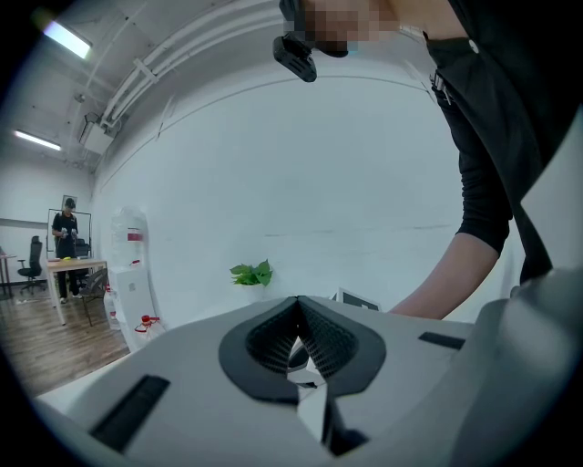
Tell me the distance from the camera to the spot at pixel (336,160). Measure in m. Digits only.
0.606

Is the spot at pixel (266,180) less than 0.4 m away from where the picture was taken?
no

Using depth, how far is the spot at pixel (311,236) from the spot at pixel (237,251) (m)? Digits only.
0.382

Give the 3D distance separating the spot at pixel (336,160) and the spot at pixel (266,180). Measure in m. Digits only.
0.360

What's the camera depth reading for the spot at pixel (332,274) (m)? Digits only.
0.591

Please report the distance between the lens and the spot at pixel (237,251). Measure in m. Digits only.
0.677

